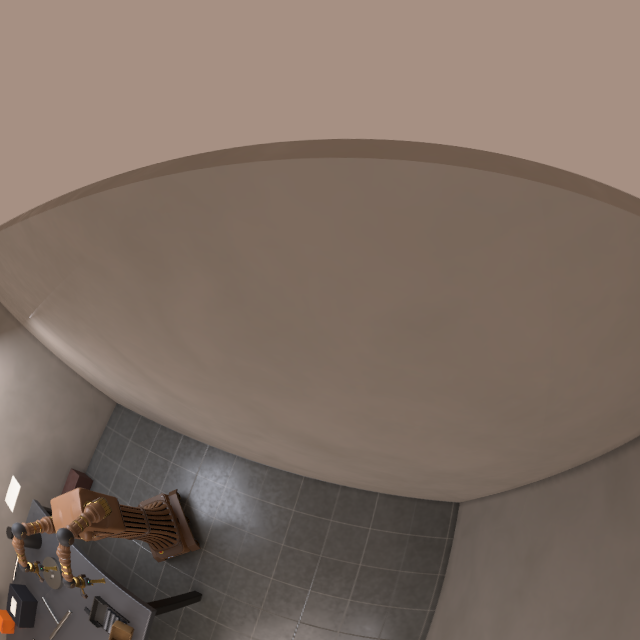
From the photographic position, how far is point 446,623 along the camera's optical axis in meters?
1.015

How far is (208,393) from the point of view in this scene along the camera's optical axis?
0.833 metres

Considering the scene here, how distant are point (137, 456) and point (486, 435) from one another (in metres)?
2.972

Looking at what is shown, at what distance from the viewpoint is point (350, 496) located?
77.32 inches

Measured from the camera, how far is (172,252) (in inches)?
13.50

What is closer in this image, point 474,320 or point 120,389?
point 474,320

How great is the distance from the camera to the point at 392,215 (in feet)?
0.751

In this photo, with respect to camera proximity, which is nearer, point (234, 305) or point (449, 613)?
point (234, 305)

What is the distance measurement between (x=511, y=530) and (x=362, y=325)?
1406 mm

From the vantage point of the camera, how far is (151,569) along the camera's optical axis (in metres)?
1.599

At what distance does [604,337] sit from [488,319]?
0.172 m

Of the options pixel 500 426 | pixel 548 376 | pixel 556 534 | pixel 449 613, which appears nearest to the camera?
pixel 548 376

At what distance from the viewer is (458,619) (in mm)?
922

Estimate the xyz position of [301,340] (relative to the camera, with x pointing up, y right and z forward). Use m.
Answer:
(-0.030, -0.027, 0.427)

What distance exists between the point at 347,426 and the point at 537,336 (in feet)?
1.725

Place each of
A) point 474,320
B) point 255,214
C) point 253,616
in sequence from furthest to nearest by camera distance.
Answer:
point 253,616 > point 474,320 > point 255,214

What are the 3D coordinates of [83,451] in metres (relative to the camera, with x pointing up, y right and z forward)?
(-1.379, -2.480, 2.182)

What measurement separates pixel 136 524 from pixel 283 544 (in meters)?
1.079

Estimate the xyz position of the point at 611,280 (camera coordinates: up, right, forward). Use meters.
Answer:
(0.039, 0.288, 0.189)

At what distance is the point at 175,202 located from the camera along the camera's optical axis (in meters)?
0.274

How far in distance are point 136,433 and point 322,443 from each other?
2516 millimetres

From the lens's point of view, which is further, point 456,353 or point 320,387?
point 320,387

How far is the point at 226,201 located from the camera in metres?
0.260
